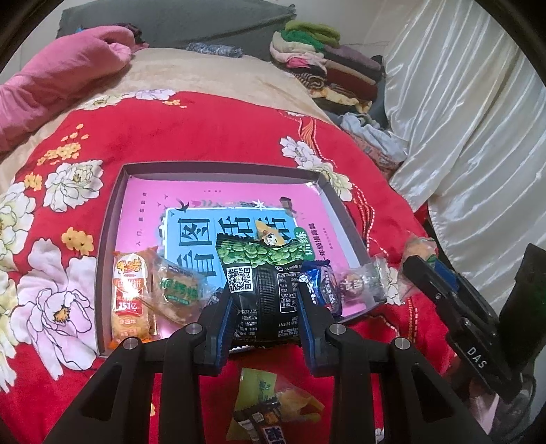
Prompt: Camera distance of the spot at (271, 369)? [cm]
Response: 16.4

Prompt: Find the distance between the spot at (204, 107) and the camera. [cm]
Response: 44.5

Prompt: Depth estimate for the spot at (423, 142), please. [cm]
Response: 112.3

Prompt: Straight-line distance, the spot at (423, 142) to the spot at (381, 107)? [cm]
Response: 53.7

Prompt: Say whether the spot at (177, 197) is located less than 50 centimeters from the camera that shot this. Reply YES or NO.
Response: YES

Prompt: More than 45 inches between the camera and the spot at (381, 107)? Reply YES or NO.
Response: YES

